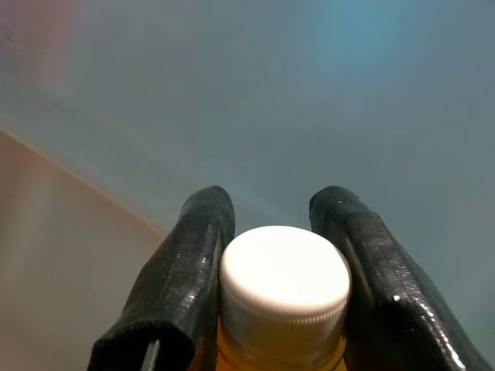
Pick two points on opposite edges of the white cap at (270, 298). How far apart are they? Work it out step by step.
Real size ≈ 2.6 cm
Edges: (220, 297), (348, 300)
Size in pixels = √((348 - 220)² + (300 - 297)²) = 128 px
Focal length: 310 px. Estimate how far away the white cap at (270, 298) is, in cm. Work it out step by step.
Depth = focal length · real size / size in pixels = 310 · 2.6 / 128 = 6.3 cm
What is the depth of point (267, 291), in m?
0.06
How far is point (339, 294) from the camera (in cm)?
6.0
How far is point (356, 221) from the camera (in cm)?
7.2
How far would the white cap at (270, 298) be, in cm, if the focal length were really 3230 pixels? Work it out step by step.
Depth = focal length · real size / size in pixels = 3230 · 2.6 / 128 = 65.6 cm
